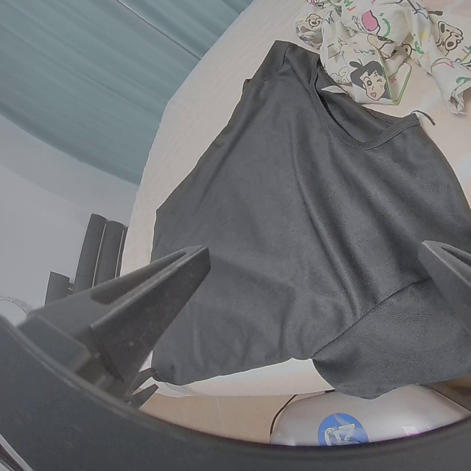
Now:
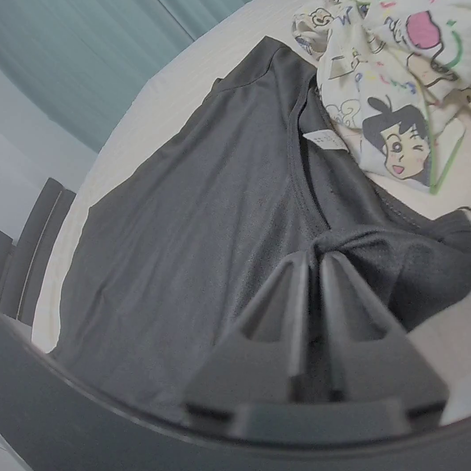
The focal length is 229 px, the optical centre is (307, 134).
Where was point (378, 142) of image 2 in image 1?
[359, 83]
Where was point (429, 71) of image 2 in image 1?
[378, 41]
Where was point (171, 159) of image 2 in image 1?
[229, 142]
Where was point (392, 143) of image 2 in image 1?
[366, 81]
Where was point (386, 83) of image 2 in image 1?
[357, 52]
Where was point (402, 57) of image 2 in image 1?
[365, 36]
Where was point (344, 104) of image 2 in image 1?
[340, 71]
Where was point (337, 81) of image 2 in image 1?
[333, 59]
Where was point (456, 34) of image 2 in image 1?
[385, 19]
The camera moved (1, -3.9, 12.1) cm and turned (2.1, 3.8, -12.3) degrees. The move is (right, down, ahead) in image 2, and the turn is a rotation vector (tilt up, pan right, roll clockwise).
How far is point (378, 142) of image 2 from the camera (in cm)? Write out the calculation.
Same point in image 1: (359, 83)
Lens distortion: small
Corrected for the turn = (359, 83) rotated by (-2.1, -3.8, 12.3) degrees = (352, 103)
Parallax in y = 103 - 142 = -39 px
Pixels from centre = 103 - 134 = -31 px
Depth = (focal length * move down - pixels from centre * move ahead) / parallax = (229 * (-3.9) - (-31) * 12.1) / (-39) = (-893.1 - (-375.1)) / (-39) = -518 / (-39) = 13.3 cm
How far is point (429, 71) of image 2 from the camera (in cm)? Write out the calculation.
Same point in image 1: (378, 41)
Lens distortion: too large to triangulate
Estimated depth ≈ 12.0 cm
